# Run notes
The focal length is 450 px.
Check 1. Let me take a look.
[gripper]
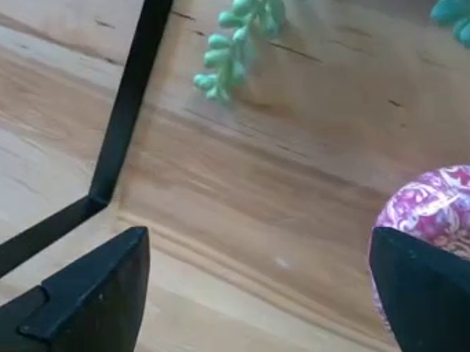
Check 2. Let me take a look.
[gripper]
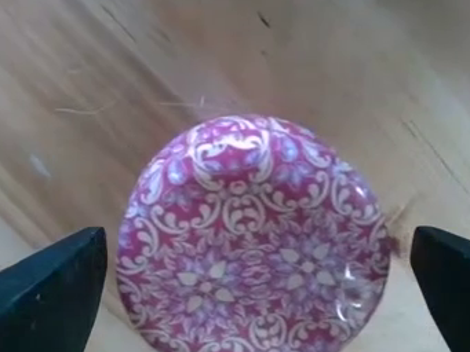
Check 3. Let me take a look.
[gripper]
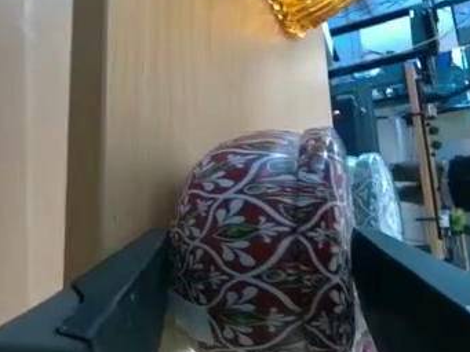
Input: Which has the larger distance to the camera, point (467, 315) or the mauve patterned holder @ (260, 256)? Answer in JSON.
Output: {"answer": "mauve patterned holder @ (260, 256)"}
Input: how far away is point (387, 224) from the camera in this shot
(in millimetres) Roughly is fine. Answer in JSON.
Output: {"answer_mm": 175}
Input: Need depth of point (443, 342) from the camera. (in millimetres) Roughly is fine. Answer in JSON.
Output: {"answer_mm": 71}
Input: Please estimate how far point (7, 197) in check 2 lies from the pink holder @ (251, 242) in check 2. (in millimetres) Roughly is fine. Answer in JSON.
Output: {"answer_mm": 80}
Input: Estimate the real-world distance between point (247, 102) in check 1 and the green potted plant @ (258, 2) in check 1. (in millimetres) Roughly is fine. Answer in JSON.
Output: {"answer_mm": 37}
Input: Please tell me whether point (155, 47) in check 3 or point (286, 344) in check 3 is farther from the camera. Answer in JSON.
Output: {"answer": "point (155, 47) in check 3"}
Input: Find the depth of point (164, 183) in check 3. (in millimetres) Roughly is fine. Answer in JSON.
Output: {"answer_mm": 117}
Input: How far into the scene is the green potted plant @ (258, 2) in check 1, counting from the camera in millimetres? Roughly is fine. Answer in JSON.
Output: {"answer_mm": 149}
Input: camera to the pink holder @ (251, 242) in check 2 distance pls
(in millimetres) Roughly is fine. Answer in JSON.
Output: {"answer_mm": 98}
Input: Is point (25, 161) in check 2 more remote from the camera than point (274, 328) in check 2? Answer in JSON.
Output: {"answer": true}
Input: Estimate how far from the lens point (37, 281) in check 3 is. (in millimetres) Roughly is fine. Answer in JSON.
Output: {"answer_mm": 244}
